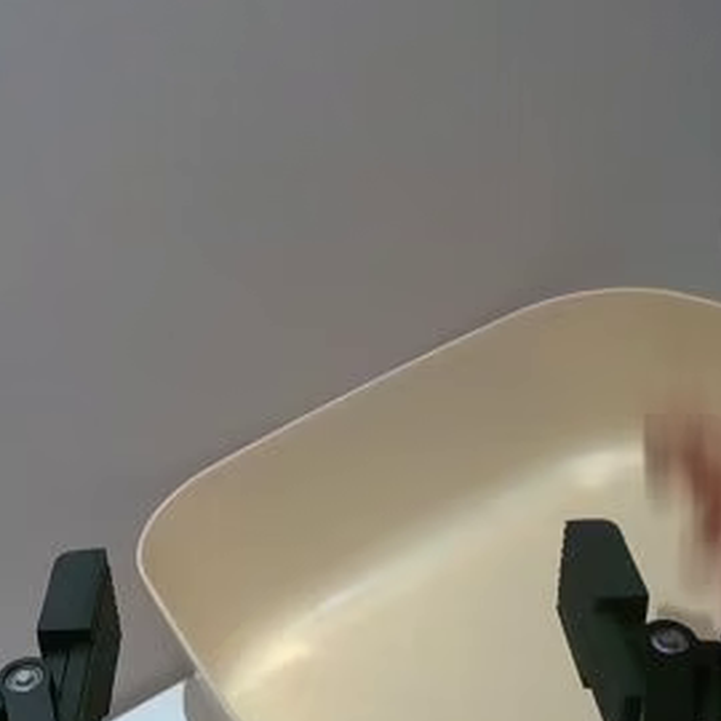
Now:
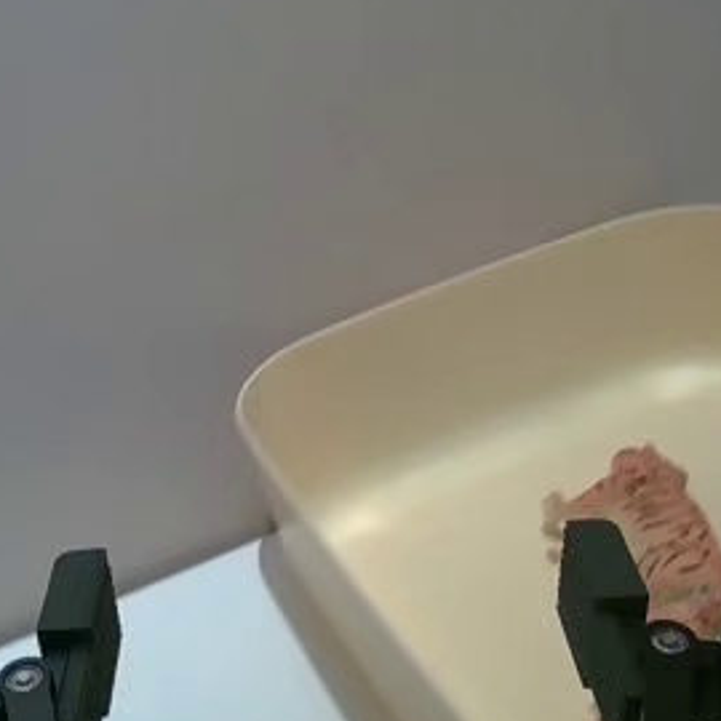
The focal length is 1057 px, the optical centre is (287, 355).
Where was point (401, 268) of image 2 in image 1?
[298, 385]
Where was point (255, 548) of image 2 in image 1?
[179, 691]
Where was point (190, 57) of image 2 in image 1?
[54, 201]
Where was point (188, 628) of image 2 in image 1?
out of view
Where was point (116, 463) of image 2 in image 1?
[20, 619]
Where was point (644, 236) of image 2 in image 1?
[540, 324]
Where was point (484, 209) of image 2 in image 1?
[376, 316]
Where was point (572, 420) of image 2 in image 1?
[490, 518]
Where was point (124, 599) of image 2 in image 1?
out of view
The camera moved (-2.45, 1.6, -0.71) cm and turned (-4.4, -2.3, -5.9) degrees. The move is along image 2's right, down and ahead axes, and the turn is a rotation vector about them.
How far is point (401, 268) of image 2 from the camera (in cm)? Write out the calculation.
Match in image 1: (298, 385)
Lens distortion: small
Without the rotation = (298, 385) rotated by (4.4, 2.3, 5.9) degrees = (341, 307)
Shift in x = 341 - 401 = -60 px
Pixels from centre = 341 - 287 = 54 px
Depth = (focal length * move right - pixels from centre * move ahead) / shift = (1057 * (-2.45) - 54 * (-0.71)) / (-60) = (-2589.65 - (-38.34)) / (-60) = -2551.31 / (-60) = 42.5 cm
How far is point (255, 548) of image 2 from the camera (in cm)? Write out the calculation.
Match in image 1: (179, 691)
Lens distortion: small
Without the rotation = (179, 691) rotated by (4.4, 2.3, 5.9) degrees = (194, 592)
Shift in x = 194 - 255 = -61 px
Pixels from centre = 194 - 287 = -93 px
Depth = (focal length * move right - pixels from centre * move ahead) / shift = (1057 * (-2.45) - (-93) * (-0.71)) / (-61) = (-2589.65 - 66.03) / (-61) = -2655.68 / (-61) = 43.5 cm
